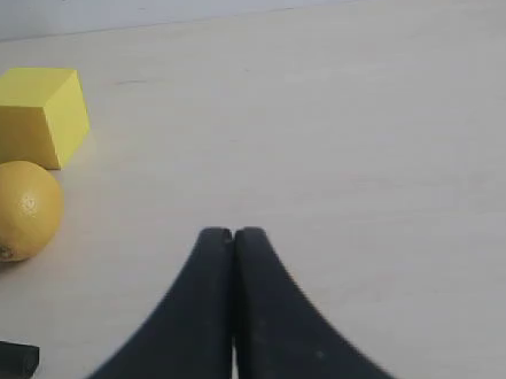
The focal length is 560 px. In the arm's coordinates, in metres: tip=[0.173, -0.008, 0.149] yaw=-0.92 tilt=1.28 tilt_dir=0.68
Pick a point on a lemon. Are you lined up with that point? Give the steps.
Lemon: at (13, 209)
Where the gripper would land if lowered straight down: below the picture
Gap right in the picture ≈ -0.137 m
Gap up in the picture ≈ 0.160 m
Picture right, in the arm's axes = (cos(yaw), sin(yaw)) = (cos(-0.92), sin(-0.92)) = (0.606, -0.796)
Picture up, in the arm's axes = (-sin(yaw), cos(yaw)) = (0.796, 0.606)
Move = gap right × picture right + gap up × picture up = -0.137 × (0.606, -0.796) + 0.160 × (0.796, 0.606) = (0.044, 0.206) m
Target = tip + move = (0.173, -0.008) + (0.044, 0.206) = (0.217, 0.198) m
Distance to move = √(0.044² + 0.206²) = 0.211 m
Lined up (within 0.02 m)? 0.211 ≥ 0.02, so no
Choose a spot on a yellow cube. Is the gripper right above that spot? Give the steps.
Yellow cube: at (32, 115)
Where the gripper would land if lowered straight down: below the picture
Gap right in the picture ≈ -0.156 m
Gap up in the picture ≈ 0.262 m
Picture right, in the arm's axes = (cos(yaw), sin(yaw)) = (cos(-0.92), sin(-0.92)) = (0.606, -0.796)
Picture up, in the arm's axes = (-sin(yaw), cos(yaw)) = (0.796, 0.606)
Move = gap right × picture right + gap up × picture up = -0.156 × (0.606, -0.796) + 0.262 × (0.796, 0.606) = (0.114, 0.283) m
Target = tip + move = (0.173, -0.008) + (0.114, 0.283) = (0.287, 0.275) m
Distance to move = √(0.114² + 0.283²) = 0.305 m
Lined up (within 0.02 m)? 0.305 ≥ 0.02, so no
